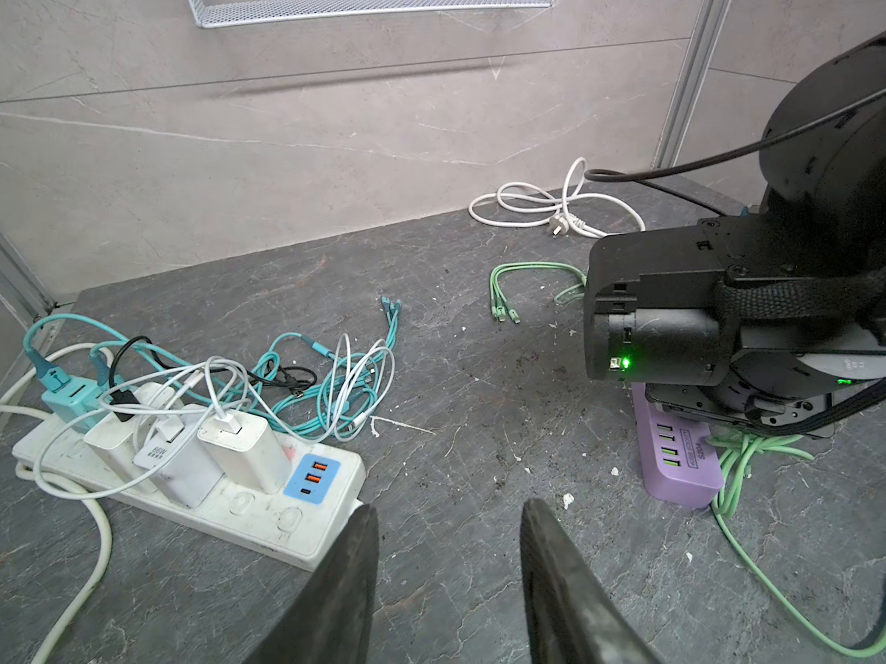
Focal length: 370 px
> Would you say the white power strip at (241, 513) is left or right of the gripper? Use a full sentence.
The side of the gripper that the white power strip at (241, 513) is on is the left.
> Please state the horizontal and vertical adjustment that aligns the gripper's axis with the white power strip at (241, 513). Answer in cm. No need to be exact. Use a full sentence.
The alignment correction needed for the white power strip at (241, 513) in the end effector's frame is 15 cm left and 16 cm down.
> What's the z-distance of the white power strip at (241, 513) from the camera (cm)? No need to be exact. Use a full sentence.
The distance between the lens and the white power strip at (241, 513) is 28 cm.
